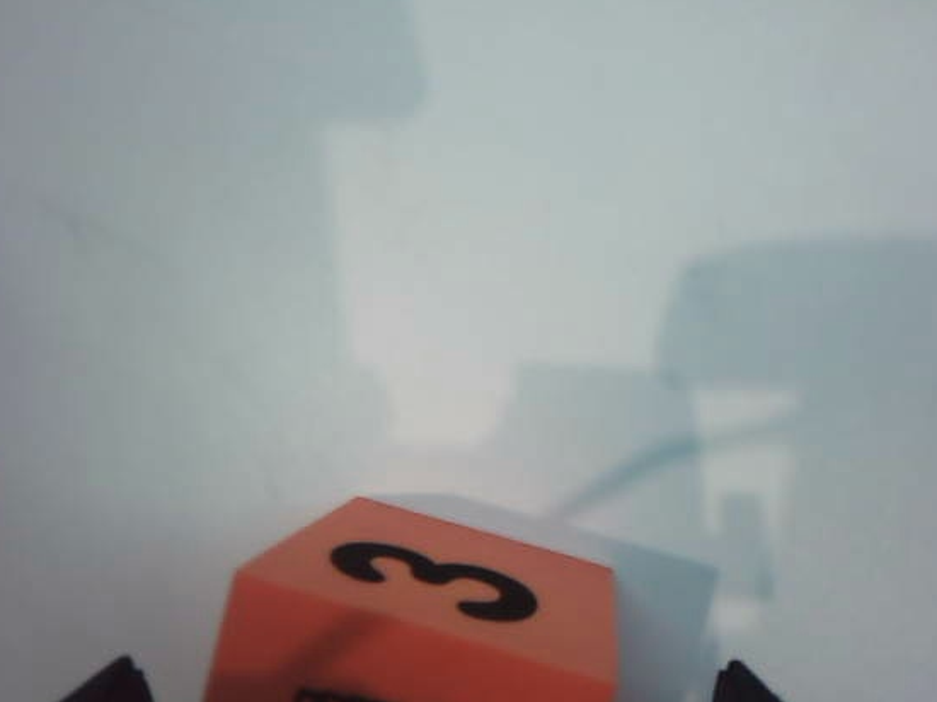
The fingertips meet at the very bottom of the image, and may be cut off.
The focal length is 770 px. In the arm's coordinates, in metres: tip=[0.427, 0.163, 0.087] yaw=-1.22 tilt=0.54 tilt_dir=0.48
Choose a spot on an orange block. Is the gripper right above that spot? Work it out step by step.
Orange block: pixel (413, 665)
Going straight down, the gripper lands at: (433, 689)
Gap right in the image ~ -0.003 m
Gap up in the image ~ 0.003 m
Image right, in the arm's axes = (cos(yaw), sin(yaw)) = (cos(-1.22), sin(-1.22)) = (0.344, -0.939)
Image up, in the arm's axes = (-sin(yaw), cos(yaw)) = (0.939, 0.344)
Move = gap right * image right + gap up * image up = -0.003 * (0.344, -0.939) + 0.003 * (0.939, 0.344) = (0.002, 0.004) m
New position = tip + move = (0.427, 0.163) + (0.002, 0.004) = (0.429, 0.167) m
Length of the move = sqrt(0.002**2 + 0.004**2) = 0.004 m
Lined up (within 0.02 m)? 0.004 < 0.02, so yes
